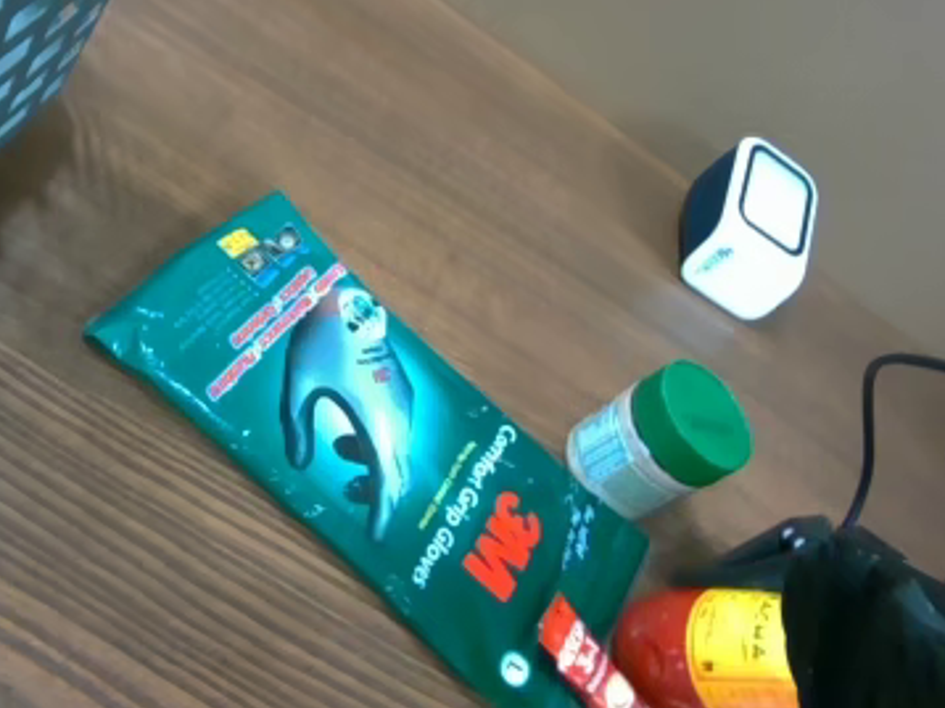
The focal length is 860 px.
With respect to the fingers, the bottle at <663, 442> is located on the right.
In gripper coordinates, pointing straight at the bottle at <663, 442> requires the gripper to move down.
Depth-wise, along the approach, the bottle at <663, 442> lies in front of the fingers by 291 mm.
